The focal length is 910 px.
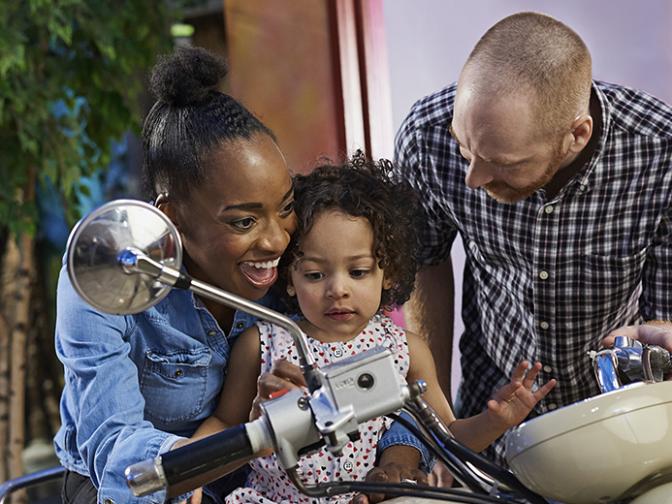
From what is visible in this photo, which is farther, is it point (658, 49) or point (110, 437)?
point (658, 49)

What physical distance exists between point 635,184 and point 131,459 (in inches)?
41.2

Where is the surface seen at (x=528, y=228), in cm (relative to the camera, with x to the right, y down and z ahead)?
(37, -5, 172)

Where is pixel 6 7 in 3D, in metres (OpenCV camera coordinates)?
(-0.91, -0.68, 2.61)

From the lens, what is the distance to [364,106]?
9.03 ft

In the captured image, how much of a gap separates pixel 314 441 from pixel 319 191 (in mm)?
629

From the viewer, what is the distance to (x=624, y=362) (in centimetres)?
102

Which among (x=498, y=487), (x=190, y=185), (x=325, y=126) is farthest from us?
(x=325, y=126)

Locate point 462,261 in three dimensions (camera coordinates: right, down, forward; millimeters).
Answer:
(367, 27, 2626)

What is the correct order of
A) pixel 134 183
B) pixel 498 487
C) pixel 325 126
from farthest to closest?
pixel 134 183 → pixel 325 126 → pixel 498 487

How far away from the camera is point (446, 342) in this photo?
197 centimetres

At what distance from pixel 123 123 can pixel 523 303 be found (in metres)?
1.83

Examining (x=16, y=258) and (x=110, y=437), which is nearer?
(x=110, y=437)

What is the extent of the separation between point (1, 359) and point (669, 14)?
2460mm

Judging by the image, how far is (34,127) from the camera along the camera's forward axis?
2752 mm

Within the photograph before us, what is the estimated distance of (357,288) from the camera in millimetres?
1370

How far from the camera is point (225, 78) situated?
128cm

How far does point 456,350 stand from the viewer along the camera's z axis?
2699 mm

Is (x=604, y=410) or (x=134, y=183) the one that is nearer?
(x=604, y=410)

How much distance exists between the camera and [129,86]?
314cm

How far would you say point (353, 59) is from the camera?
2.73 meters

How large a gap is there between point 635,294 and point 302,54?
4.61ft

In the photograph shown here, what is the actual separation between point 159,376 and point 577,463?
68cm
